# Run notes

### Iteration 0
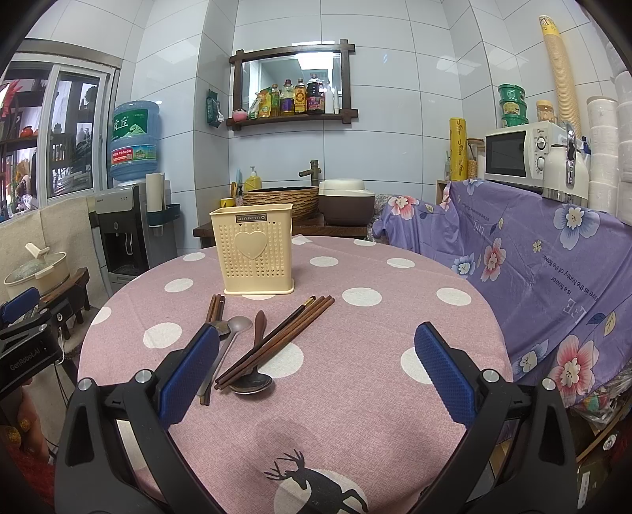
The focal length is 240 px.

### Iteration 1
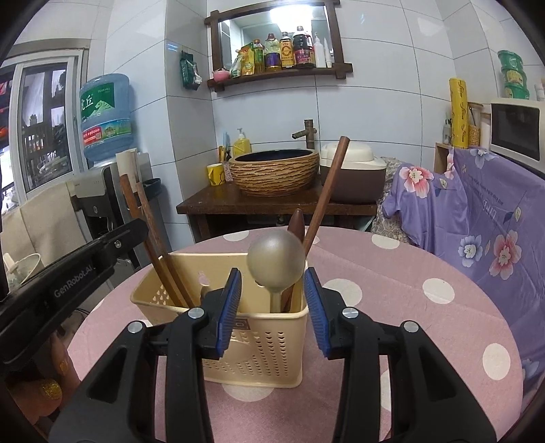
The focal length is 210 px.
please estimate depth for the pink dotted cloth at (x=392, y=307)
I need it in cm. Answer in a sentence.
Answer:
The z-distance from the camera to the pink dotted cloth at (x=392, y=307) is 27.2 cm.
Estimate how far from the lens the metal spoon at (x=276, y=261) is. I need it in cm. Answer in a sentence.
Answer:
Looking through the camera, the metal spoon at (x=276, y=261) is about 13.0 cm away.
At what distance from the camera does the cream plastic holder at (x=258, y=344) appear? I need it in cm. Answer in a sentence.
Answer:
The cream plastic holder at (x=258, y=344) has a depth from the camera of 13.8 cm.
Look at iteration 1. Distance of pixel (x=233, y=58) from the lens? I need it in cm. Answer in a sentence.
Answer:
By my estimate, pixel (x=233, y=58) is 91.7 cm from the camera.
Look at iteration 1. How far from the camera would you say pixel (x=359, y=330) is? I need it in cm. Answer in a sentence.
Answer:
By my estimate, pixel (x=359, y=330) is 6.6 cm from the camera.
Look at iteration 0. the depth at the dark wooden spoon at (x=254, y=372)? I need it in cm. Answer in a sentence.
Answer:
From where the picture was taken, the dark wooden spoon at (x=254, y=372) is about 24.2 cm away.
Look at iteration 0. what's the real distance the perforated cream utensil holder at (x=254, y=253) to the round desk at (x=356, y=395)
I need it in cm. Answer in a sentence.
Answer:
The real-world distance between the perforated cream utensil holder at (x=254, y=253) and the round desk at (x=356, y=395) is approximately 28.4 cm.
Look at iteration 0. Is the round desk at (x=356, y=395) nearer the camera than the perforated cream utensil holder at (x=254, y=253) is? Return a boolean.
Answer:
true
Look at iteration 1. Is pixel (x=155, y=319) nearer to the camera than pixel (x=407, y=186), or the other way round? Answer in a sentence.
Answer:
Between pixel (x=407, y=186) and pixel (x=155, y=319), the one that comes first in depth is pixel (x=155, y=319).
